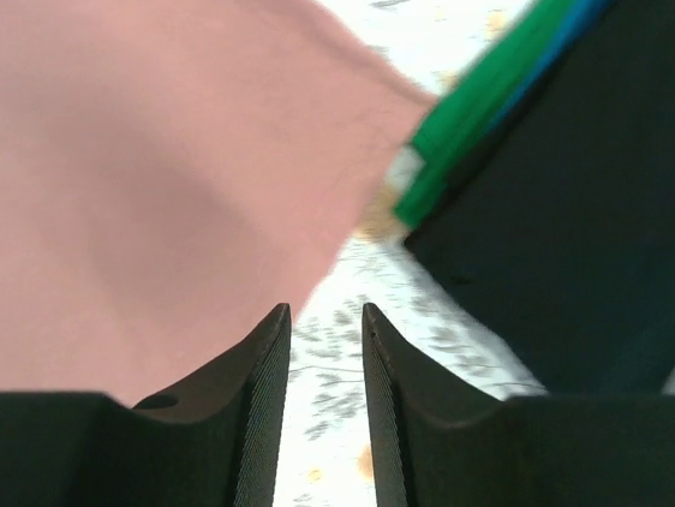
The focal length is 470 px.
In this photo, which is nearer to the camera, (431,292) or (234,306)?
(234,306)

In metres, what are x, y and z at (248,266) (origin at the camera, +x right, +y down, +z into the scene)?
(-0.052, 0.007, 0.273)

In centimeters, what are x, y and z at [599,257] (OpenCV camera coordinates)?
(15.4, 0.2, 27.8)

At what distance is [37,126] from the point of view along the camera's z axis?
22.1cm

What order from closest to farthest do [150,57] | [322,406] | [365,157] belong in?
1. [150,57]
2. [365,157]
3. [322,406]

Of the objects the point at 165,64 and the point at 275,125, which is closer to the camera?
the point at 165,64

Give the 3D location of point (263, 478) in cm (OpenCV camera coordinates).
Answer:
(-1.4, 4.3, 8.9)

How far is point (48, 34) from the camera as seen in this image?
0.701 feet

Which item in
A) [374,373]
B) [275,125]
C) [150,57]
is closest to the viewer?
[374,373]

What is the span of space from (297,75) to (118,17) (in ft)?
0.300

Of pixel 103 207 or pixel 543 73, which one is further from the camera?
pixel 543 73

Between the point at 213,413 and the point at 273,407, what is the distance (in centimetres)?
4.0

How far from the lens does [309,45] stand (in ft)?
0.837

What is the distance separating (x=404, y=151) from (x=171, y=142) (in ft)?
0.444

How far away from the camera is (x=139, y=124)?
23.6cm

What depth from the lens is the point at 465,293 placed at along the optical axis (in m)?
0.261

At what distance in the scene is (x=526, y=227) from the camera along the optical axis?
0.833ft

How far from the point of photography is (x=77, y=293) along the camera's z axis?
24.5 centimetres

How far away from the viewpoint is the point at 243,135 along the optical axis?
0.254 metres

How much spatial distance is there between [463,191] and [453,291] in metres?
0.056

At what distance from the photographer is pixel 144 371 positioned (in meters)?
0.267

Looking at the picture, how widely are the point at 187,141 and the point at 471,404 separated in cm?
21.6

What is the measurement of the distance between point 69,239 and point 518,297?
0.243 metres
